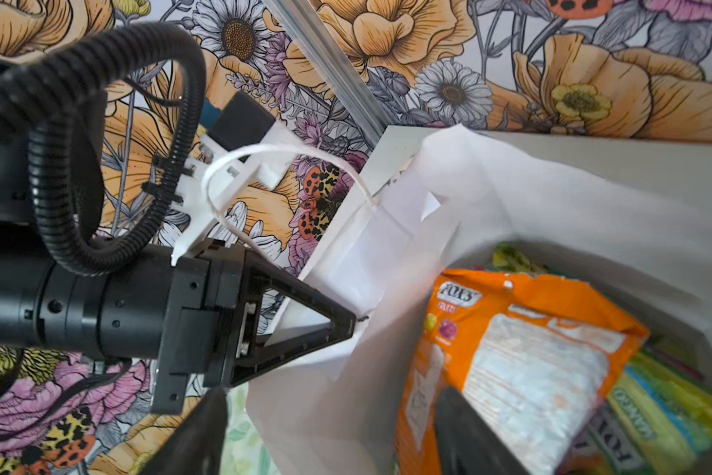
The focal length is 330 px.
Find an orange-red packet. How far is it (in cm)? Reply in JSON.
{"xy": [526, 340], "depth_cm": 16.5}
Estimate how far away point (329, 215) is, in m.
0.664
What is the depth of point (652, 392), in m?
0.160
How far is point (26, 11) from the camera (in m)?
0.351
